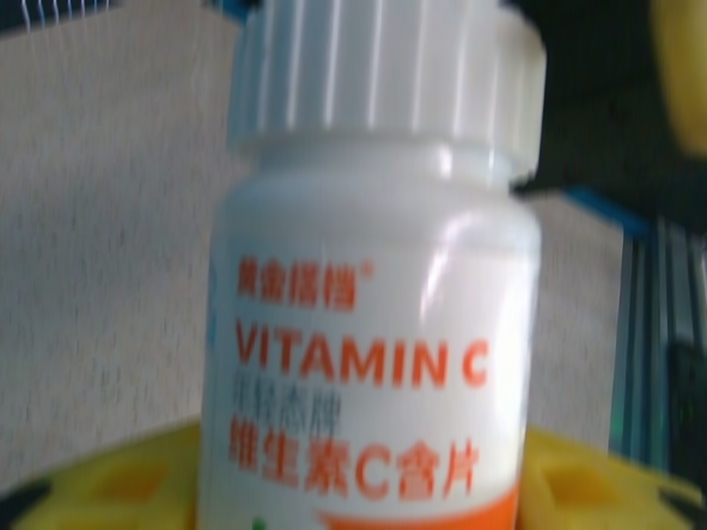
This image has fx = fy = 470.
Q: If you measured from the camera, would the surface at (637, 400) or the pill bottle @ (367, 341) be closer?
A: the pill bottle @ (367, 341)
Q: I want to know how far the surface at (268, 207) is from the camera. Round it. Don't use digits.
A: two inches
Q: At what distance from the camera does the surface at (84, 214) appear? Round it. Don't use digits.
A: fifteen inches
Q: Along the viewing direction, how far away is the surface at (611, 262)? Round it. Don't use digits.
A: twenty-one inches
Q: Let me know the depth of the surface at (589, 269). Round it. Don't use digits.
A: twenty inches
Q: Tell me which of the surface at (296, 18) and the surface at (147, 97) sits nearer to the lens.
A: the surface at (296, 18)
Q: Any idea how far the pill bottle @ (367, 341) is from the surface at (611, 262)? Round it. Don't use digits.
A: twenty-three inches
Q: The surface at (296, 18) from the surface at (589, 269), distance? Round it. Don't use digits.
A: twenty-one inches
